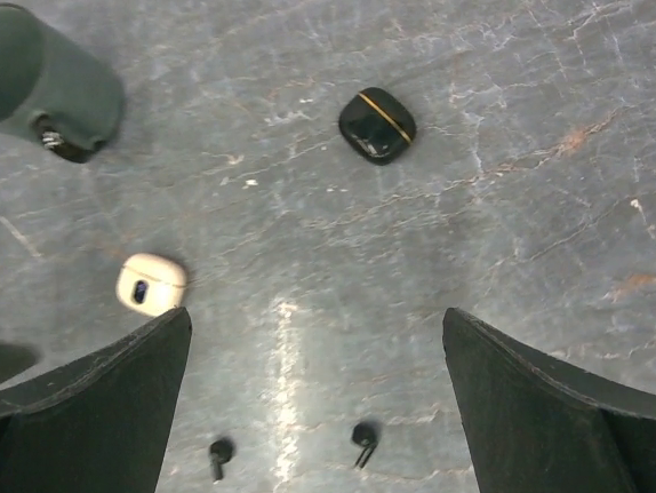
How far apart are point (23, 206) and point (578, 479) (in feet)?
1.54

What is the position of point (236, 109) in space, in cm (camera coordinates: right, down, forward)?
(-7.5, -11.1, 36.3)

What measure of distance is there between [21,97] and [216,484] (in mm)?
351

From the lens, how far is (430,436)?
30.2 cm

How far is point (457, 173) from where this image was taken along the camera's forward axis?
31.6cm

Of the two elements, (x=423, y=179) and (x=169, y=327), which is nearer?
(x=169, y=327)

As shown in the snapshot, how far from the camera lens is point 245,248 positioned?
1.143 feet

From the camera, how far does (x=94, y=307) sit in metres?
0.38

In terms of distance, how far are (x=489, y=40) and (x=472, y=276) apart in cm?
16.8

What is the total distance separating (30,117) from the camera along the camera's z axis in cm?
31.0

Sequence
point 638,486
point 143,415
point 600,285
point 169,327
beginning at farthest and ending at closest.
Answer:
point 600,285, point 169,327, point 143,415, point 638,486

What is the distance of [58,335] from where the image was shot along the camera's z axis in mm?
382

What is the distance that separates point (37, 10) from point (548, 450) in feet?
1.76

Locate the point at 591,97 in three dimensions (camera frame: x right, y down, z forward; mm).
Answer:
(176, -99, 301)

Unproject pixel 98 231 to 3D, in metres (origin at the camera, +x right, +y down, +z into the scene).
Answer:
(-0.199, -0.013, 0.383)

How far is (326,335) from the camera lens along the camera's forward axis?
0.33 meters

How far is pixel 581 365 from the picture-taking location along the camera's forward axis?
0.936 ft

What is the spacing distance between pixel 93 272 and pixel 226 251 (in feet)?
0.42

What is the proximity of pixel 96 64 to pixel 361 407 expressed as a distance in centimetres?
33.9

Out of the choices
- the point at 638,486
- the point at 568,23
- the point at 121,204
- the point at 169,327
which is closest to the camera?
the point at 638,486

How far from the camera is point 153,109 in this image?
0.38 metres

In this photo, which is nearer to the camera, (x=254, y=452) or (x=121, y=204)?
(x=254, y=452)
